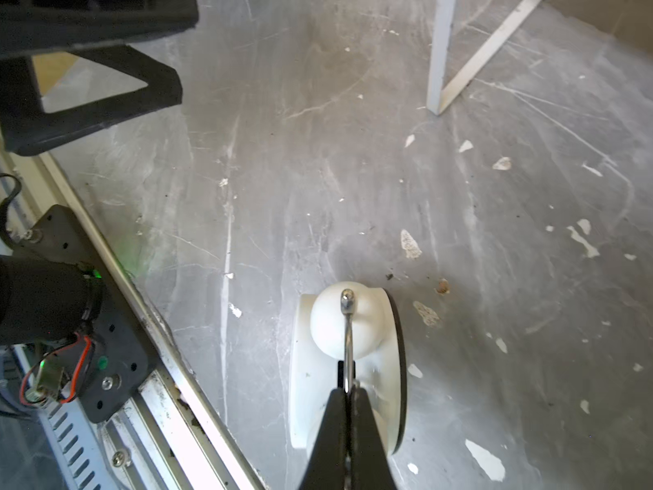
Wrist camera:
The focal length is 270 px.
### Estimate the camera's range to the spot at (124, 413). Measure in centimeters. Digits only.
23.7

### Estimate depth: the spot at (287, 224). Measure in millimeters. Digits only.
234

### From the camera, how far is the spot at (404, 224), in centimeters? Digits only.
20.9

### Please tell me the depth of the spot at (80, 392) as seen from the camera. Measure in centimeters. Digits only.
24.0

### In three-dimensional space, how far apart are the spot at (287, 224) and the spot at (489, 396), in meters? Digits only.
0.185

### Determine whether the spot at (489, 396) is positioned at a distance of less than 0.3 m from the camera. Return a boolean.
true

